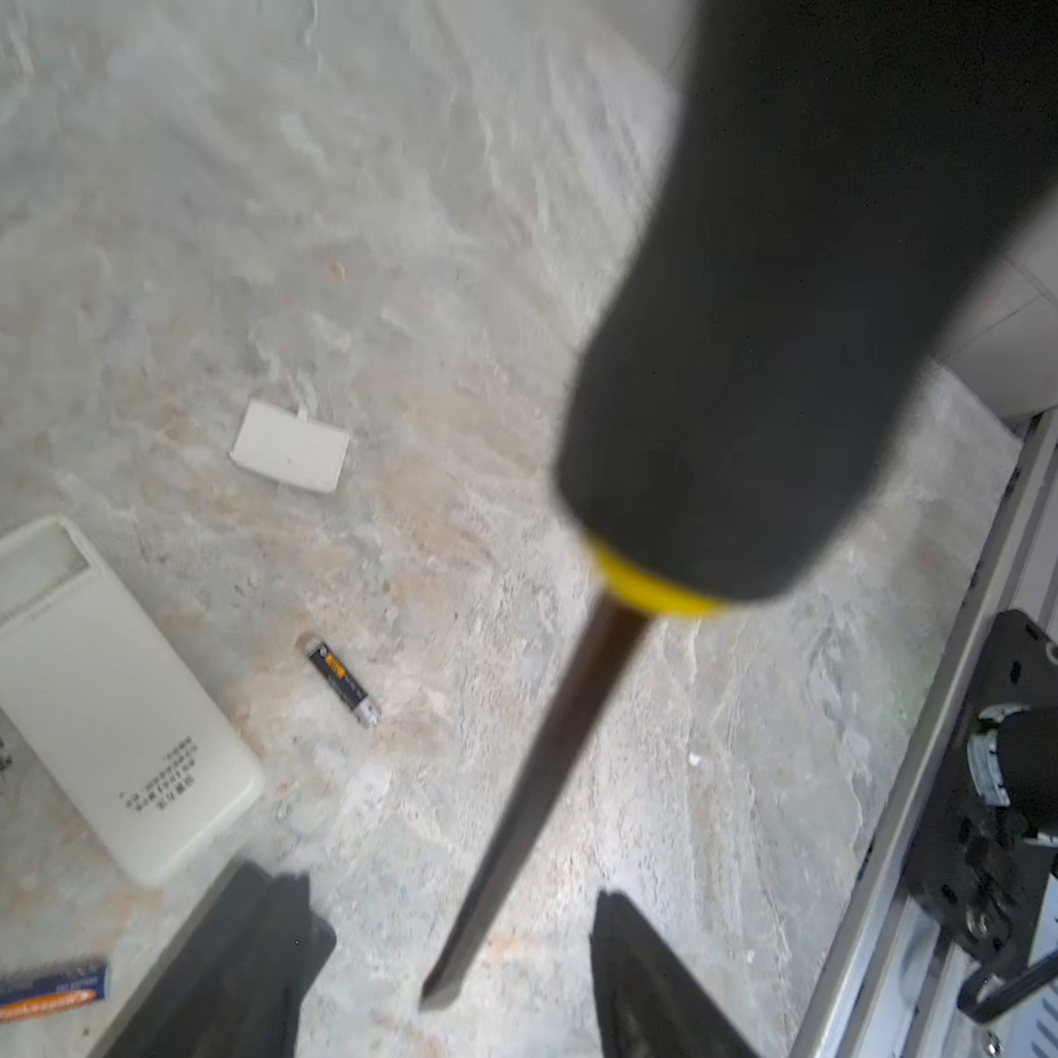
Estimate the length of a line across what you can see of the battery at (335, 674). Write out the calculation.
Actual size ≈ 4.9 cm
Edge pixels: (303, 635), (376, 723)
Apparent size = sqrt((376 - 303)^2 + (723 - 635)^2) = 114 px
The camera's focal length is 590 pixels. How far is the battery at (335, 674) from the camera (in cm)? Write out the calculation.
Distance = focal length * actual size / apparent size = 590 * 4.9 / 114 = 25.4 cm
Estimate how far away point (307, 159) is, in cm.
34.2
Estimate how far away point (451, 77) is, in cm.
39.9
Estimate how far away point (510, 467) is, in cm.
31.8
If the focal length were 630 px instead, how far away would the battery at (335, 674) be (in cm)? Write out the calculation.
Distance = focal length * actual size / apparent size = 630 * 4.9 / 114 = 27.1 cm
